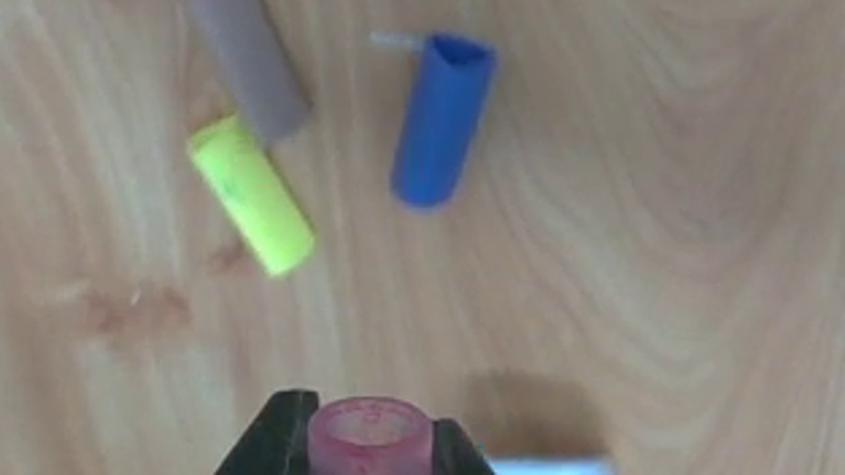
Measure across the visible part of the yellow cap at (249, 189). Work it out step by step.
Real size ≈ 3.1 cm
Edges: (209, 127), (297, 263)
Size in pixels = sqrt((297 - 209)^2 + (263 - 127)^2) = 162 px
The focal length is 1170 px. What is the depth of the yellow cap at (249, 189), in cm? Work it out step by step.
Depth = focal length * real size / size in pixels = 1170 * 3.1 / 162 = 22.4 cm
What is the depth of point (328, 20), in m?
0.21
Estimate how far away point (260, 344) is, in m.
0.25
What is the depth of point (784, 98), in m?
0.19
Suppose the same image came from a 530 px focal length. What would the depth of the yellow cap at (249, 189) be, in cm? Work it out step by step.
Depth = focal length * real size / size in pixels = 530 * 3.1 / 162 = 10.1 cm
